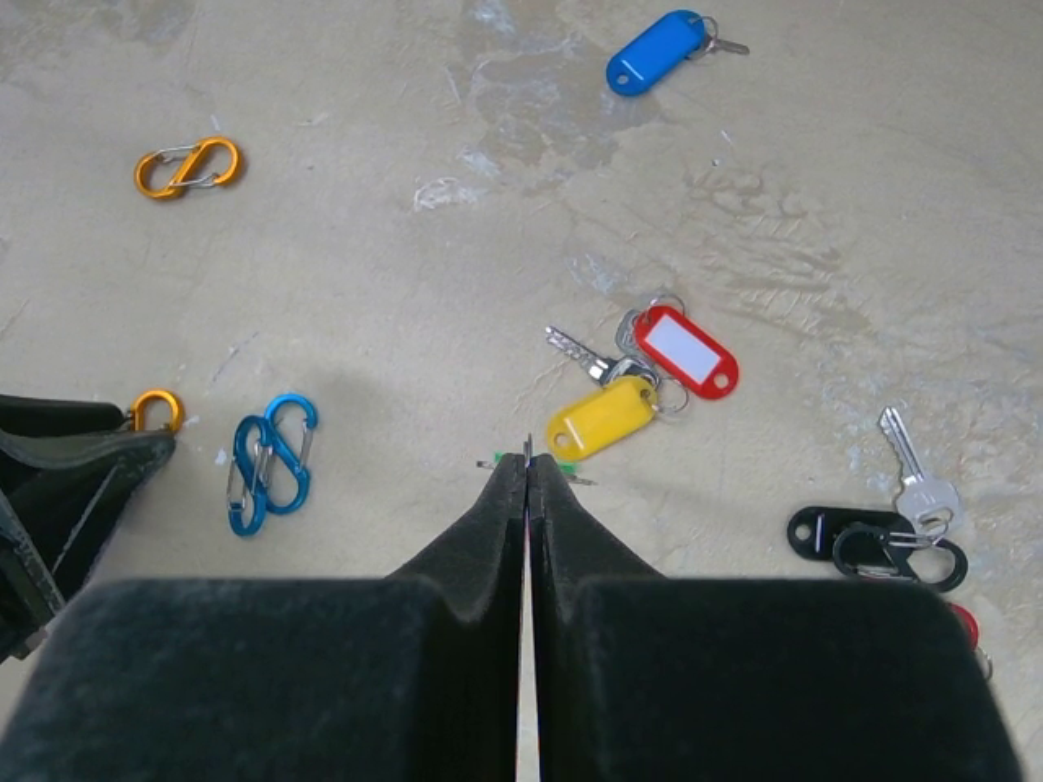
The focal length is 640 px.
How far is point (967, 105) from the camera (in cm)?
26.8
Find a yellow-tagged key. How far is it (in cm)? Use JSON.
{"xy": [621, 408], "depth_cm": 26.3}
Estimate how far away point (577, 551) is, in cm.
8.9
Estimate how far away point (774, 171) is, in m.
0.27
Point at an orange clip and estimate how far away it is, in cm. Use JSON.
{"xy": [198, 153], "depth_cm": 29.2}
